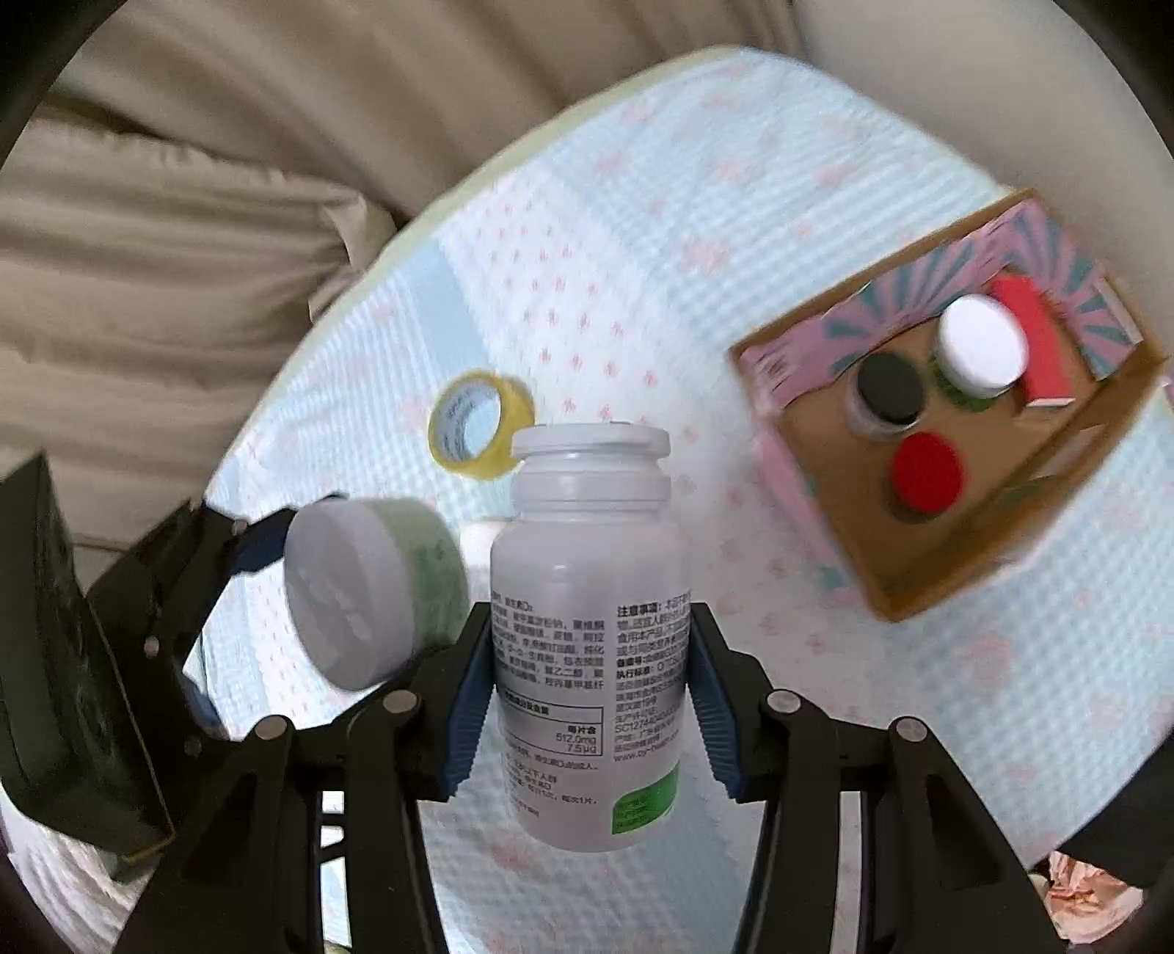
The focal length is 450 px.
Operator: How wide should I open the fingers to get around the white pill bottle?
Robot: 0.046 m.
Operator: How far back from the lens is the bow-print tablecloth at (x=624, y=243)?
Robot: 0.392 m.
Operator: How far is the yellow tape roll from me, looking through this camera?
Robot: 0.421 m.
